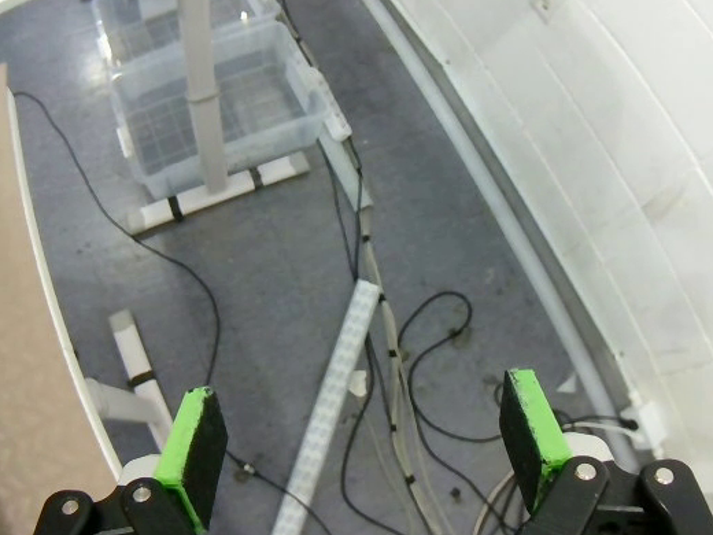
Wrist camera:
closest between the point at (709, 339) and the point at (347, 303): The point at (709, 339)
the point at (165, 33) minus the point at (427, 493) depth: 27.8 centimetres
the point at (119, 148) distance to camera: 129.4 centimetres
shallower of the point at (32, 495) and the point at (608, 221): The point at (32, 495)
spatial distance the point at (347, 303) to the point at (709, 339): 87.3 centimetres
